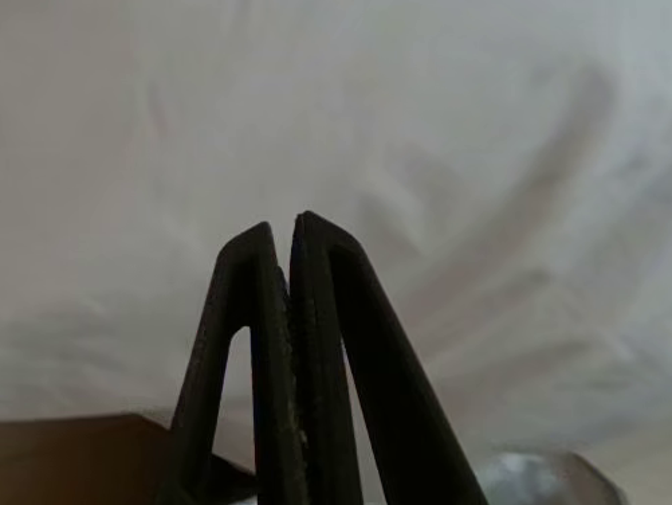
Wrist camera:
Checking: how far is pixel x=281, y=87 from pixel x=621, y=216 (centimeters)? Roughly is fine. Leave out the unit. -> 12
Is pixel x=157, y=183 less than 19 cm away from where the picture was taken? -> No
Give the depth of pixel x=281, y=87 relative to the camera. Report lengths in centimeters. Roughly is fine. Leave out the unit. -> 23
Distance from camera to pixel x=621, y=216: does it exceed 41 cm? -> No
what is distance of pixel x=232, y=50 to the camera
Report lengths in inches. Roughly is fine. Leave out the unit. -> 9
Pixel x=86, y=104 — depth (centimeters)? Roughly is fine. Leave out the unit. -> 22
